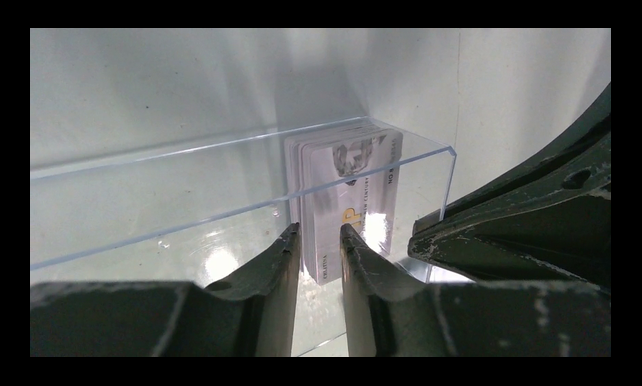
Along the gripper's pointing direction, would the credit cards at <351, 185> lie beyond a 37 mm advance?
No.

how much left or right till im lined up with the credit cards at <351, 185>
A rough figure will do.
Right 16 mm.

